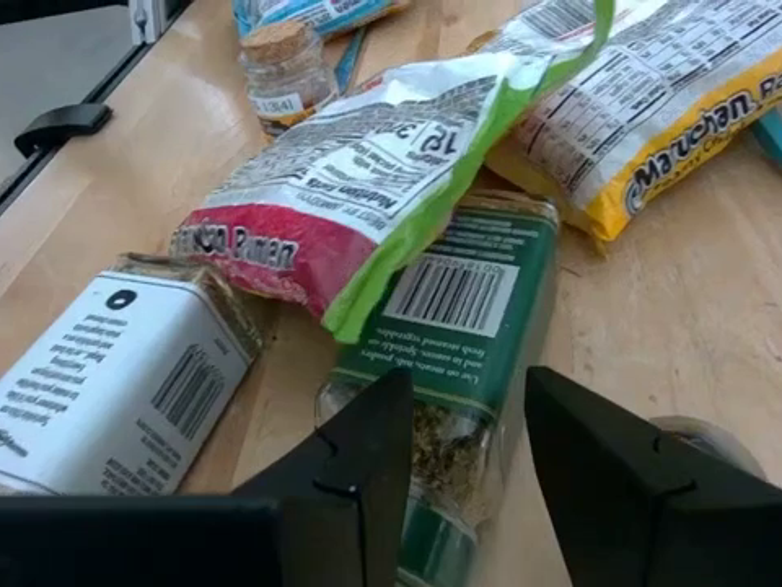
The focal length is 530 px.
How far ahead of your fingertips is the ramen packets seen at <349, 180>, counting only the way the gripper faces? Use a full sentence.
To be level with the ramen packets seen at <349, 180>, the gripper must still advance 0.035 m.
Next target the green-labelled jar seen at <453, 333>: what gripper-frame move gets the fingertips there? Use a full sentence.
In gripper coordinates, the offset from the fingertips to the green-labelled jar seen at <453, 333> is 0.002 m left, 0.004 m up and 0.017 m forward.
To line the tool tip up with the ramen packets seen at <349, 180>, do you move up or down in the image? Use a full sentence.
Going by the hand-eye camera, the hand must shift toward the ramen packets seen at <349, 180> up.
Which way is the ramen packets seen at <349, 180> from the fingertips, left or right, and how far? Use a full sentence.
In the left-right direction, the ramen packets seen at <349, 180> is displaced from the claw by 0.027 m left.
